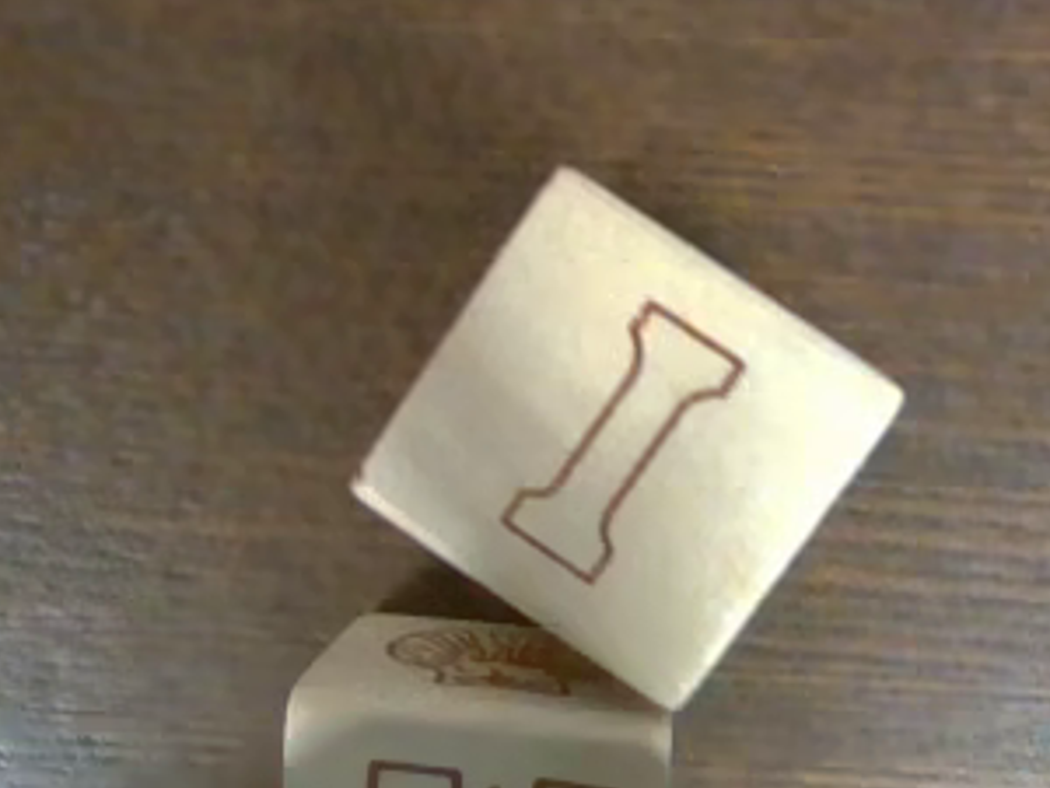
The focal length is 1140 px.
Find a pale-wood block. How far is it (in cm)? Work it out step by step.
Position in the image: (635, 429)
Opposite edges: (451, 326), (792, 553)
Span in pixels = √((792 − 451)² + (553 − 326)²) = 410 px
True span ≈ 3.0 cm
Distance = focal length × true span / span in pixels = 1140 × 3.0 / 410 = 8.3 cm
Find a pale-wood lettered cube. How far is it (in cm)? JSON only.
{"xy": [474, 747], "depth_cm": 8.8}
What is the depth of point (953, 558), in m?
0.112
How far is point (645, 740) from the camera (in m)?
0.086
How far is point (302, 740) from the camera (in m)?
0.090
